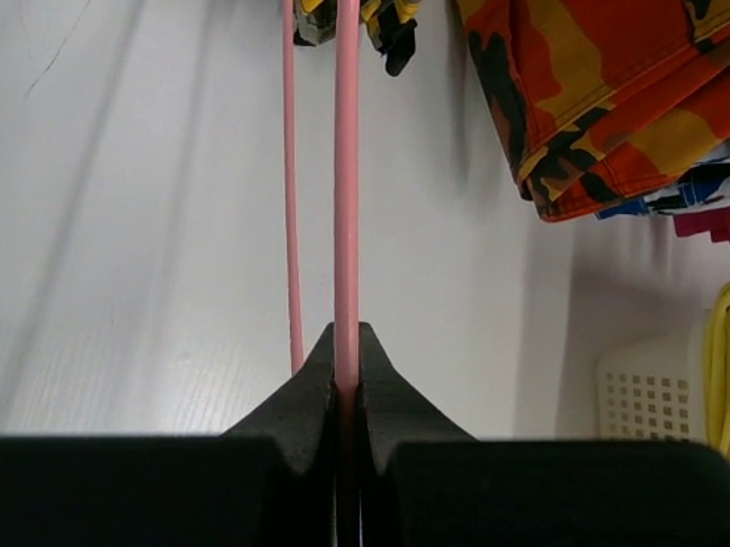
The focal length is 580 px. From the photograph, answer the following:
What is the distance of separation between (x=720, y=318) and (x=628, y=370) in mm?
104

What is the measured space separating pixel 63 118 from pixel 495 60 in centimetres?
27.3

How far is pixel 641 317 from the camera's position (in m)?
0.563

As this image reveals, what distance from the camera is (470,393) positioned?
1.381ft

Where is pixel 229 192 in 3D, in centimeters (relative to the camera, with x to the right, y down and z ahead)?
(-7.6, -4.5, 32.3)

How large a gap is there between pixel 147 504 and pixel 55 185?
0.919 ft

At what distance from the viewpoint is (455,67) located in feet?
1.434

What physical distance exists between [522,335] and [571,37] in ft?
0.724

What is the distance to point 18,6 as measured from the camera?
0.267 metres

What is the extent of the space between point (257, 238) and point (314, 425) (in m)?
0.257

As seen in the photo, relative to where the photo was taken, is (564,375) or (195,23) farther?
(564,375)

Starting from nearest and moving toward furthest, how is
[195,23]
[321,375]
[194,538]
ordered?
[194,538] < [321,375] < [195,23]

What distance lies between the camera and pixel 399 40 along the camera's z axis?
326mm

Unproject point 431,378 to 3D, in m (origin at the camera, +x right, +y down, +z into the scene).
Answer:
(0.046, 0.072, 0.400)

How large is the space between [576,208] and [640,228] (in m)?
0.256

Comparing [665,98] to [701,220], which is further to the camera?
[701,220]

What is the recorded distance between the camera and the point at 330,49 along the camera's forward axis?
370 millimetres

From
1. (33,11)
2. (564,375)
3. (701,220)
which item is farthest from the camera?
(701,220)

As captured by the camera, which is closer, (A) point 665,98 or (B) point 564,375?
(A) point 665,98

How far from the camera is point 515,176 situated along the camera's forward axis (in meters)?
0.371

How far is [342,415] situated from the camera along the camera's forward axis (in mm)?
88

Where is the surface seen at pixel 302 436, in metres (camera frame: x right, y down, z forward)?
(-0.008, 0.022, 0.079)

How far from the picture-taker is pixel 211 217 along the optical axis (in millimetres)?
316
